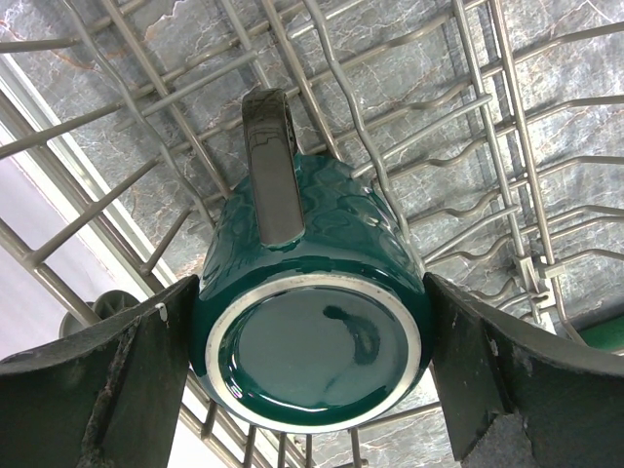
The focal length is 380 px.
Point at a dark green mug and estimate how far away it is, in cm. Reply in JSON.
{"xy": [313, 324], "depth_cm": 11.2}
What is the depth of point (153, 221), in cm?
20.1
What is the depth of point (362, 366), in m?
0.066
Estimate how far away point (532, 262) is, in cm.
22.1
